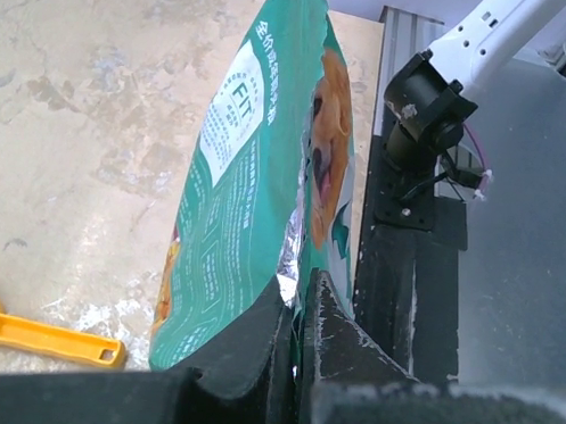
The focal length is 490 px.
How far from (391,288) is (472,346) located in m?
0.101

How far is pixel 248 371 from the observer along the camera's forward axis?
7.9 centimetres

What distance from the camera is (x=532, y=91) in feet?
2.287

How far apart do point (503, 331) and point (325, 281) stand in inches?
17.44

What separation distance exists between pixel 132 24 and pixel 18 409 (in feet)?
2.351

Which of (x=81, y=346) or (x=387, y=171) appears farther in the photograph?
(x=387, y=171)

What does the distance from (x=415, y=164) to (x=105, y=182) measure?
346 mm

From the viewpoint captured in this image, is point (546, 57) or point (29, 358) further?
point (546, 57)

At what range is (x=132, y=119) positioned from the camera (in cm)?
59.1

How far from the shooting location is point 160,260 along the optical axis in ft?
1.660

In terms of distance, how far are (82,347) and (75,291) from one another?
62 mm

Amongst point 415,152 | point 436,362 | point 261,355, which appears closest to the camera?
point 261,355

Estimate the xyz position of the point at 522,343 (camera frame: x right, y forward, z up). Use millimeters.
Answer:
(252, 494, -139)

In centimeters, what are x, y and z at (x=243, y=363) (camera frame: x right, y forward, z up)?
(-0.6, 8.3, -2.5)

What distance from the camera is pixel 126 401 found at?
0.034 meters

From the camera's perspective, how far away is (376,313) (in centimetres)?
49.9

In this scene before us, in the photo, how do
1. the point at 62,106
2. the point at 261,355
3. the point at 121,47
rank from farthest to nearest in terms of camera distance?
the point at 121,47 → the point at 62,106 → the point at 261,355

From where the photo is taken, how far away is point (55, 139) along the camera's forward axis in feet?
1.853

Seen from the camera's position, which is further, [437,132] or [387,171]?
[387,171]

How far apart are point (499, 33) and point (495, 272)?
260 mm

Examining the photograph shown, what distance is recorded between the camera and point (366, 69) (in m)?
0.686

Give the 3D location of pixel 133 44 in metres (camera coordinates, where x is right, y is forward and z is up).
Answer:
(-0.193, 0.654, 0.219)

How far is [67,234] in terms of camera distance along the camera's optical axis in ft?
1.671
